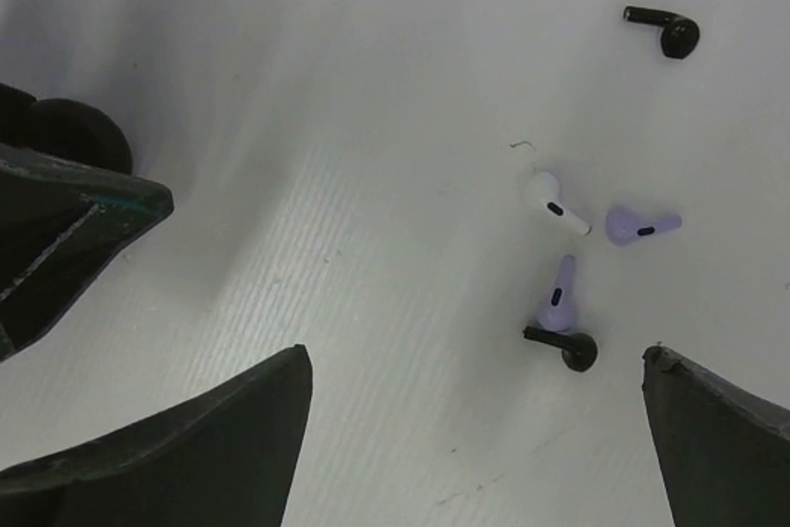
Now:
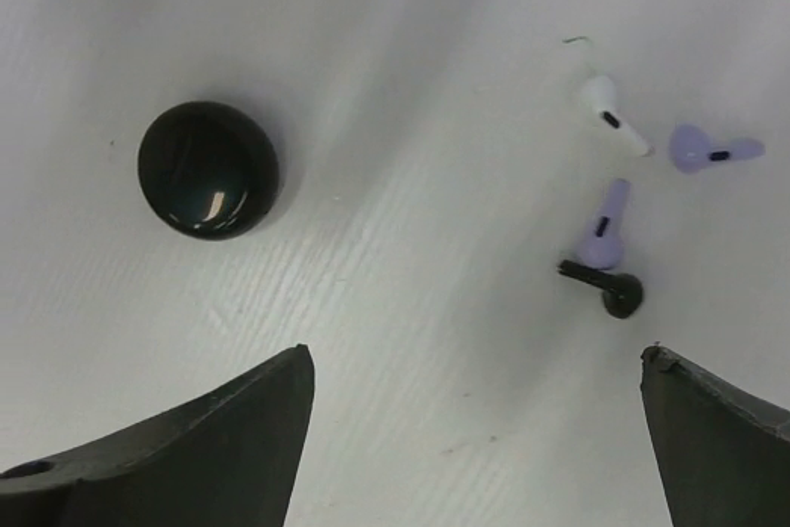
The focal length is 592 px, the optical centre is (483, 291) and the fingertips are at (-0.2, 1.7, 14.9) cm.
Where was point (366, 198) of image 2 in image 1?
[355, 287]
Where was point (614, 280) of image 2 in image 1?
[570, 339]
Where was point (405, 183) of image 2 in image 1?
[389, 272]
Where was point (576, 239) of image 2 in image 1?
[535, 308]
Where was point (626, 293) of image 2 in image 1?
[582, 350]
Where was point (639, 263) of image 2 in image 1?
[591, 324]
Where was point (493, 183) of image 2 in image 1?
[462, 267]
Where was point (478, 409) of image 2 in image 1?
[465, 462]
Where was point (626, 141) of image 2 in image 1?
[569, 224]
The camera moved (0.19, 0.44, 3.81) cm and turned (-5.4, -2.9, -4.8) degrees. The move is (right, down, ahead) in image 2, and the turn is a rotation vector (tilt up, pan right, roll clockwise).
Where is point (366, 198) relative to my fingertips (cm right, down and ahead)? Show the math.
In image 1: (355, 287)
Lens distortion: small
With the camera's turn undone = (355, 287) rotated by (5.4, 2.9, 4.8) degrees = (388, 222)
Disparity in y = 222 - 198 = 24 px
Pixels from centre = 222 - 291 = -69 px
Depth = (focal length · move down - pixels from centre · move ahead) / disparity = (592 · 0.44 - (-69) · 3.81) / 24 = (260.48 - (-262.89)) / 24 = 523.37 / 24 = 21.8 cm
Right of the camera = (x - centre x) · depth / focal length = (366 - 483) · 21.8 / 592 = -4.3 cm
Down from the camera = (y - centre y) · depth / focal length = (198 - 291) · 21.8 / 592 = -3.4 cm
Offset = (right, down, depth) - fingertips = (-4.3, -3.4, 21.8) - (-0.2, 1.7, 14.9) = (-4.1, -5.1, 6.9) cm
Between the fingers? no
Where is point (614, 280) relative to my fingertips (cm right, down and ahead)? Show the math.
In image 1: (570, 339)
Lens distortion: small
With the camera's turn undone = (570, 339) rotated by (5.4, 2.9, 4.8) degrees = (598, 292)
Disparity in x = 598 - 614 = -16 px
Pixels from centre = 598 - 483 = 115 px
Depth = (focal length · move right - pixels from centre · move ahead) / disparity = (592 · 0.19 - 115 · 3.81) / (-16) = (112.48 - 438.15) / (-16) = -325.67 / (-16) = 20.4 cm
Right of the camera = (x - centre x) · depth / focal length = (614 - 483) · 20.4 / 592 = 4.5 cm
Down from the camera = (y - centre y) · depth / focal length = (280 - 291) · 20.4 / 592 = -0.4 cm
Offset = (right, down, depth) - fingertips = (4.5, -0.4, 20.4) - (-0.2, 1.7, 14.9) = (4.7, -2.1, 5.5) cm
Between the fingers? no
